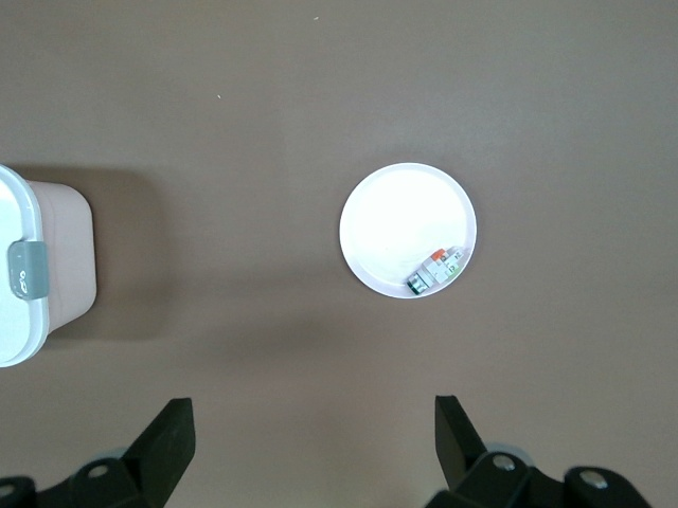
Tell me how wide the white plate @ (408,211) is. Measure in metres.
0.184 metres
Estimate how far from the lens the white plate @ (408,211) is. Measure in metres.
0.566 metres
